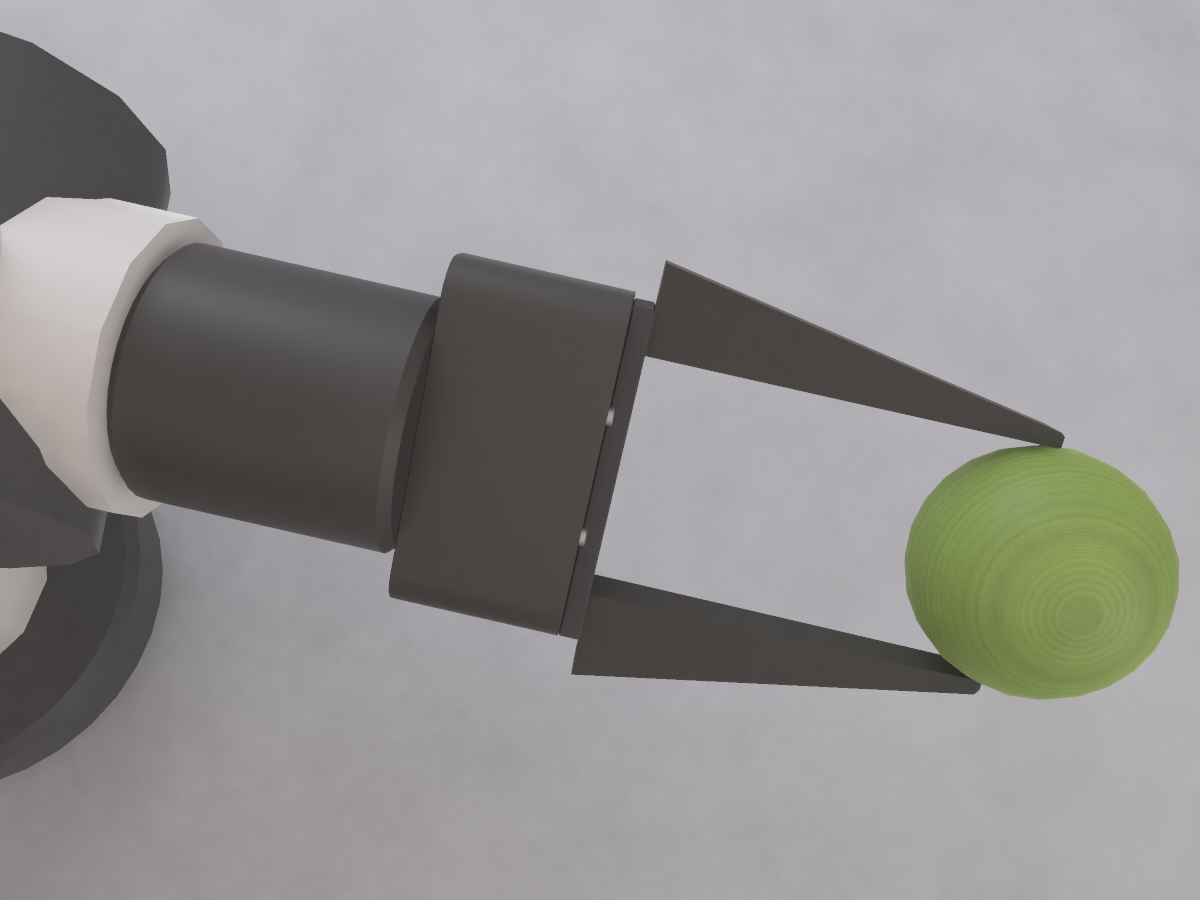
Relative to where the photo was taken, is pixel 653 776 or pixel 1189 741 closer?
pixel 653 776

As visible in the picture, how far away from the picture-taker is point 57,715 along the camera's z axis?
1.141 ft

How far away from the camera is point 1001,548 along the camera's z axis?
252 millimetres

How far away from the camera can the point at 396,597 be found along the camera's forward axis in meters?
0.28

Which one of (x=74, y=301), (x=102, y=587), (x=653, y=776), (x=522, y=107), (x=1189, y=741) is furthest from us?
(x=522, y=107)

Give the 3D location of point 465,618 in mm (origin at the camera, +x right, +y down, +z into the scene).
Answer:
(-53, 67, 405)

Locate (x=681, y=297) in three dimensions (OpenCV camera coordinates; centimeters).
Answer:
(2.1, -3.9, 26.3)

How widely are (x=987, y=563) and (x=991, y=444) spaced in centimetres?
21.8

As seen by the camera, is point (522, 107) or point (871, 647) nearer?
point (871, 647)

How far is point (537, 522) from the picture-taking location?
0.27 m

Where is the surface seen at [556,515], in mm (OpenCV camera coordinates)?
(-12, 17, 271)

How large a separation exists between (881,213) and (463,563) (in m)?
0.31

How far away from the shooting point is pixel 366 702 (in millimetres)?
391

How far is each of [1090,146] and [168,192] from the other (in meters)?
0.43

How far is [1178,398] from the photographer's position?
0.47 metres

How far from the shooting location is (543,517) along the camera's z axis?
10.67 inches

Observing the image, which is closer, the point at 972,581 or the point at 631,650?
the point at 972,581

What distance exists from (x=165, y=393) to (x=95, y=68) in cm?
30.1

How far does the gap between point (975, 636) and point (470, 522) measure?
0.13 meters

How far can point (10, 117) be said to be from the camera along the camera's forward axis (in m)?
0.26

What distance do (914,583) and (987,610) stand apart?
0.96 inches

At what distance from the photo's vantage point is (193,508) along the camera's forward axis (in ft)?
0.90

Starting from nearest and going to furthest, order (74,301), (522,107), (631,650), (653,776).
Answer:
1. (74,301)
2. (631,650)
3. (653,776)
4. (522,107)
